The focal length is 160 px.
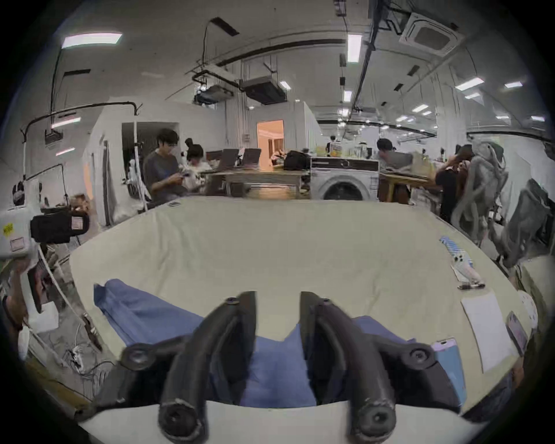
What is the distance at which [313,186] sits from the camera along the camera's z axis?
1.326m

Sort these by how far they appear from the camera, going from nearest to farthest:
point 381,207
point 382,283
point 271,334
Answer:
point 271,334
point 382,283
point 381,207

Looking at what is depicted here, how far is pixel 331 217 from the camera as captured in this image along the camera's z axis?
698 mm

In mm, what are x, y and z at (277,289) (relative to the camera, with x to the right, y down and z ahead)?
(1, 141, 329)

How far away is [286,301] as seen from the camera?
0.295 m

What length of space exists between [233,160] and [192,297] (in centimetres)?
139.5

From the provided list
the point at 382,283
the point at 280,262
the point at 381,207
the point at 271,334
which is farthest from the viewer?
the point at 381,207

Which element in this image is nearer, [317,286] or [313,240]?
[317,286]

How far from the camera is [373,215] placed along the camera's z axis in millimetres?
691

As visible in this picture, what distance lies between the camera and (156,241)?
52.5 centimetres

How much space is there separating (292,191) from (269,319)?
1153 millimetres

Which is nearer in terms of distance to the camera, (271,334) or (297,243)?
(271,334)

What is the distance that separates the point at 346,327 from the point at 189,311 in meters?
0.316

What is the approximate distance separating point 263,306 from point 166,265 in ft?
1.033

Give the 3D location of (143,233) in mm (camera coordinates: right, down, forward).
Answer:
(-606, 52, 583)

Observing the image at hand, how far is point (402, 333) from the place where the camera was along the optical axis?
18.4cm

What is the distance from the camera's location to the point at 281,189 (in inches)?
53.21

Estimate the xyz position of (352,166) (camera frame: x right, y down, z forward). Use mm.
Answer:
(595, -439, 1168)

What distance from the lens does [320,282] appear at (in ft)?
1.106

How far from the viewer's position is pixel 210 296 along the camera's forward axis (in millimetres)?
306

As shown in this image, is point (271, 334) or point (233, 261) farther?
point (233, 261)

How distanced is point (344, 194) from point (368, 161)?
1.099 ft

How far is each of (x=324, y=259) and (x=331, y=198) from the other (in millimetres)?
1030
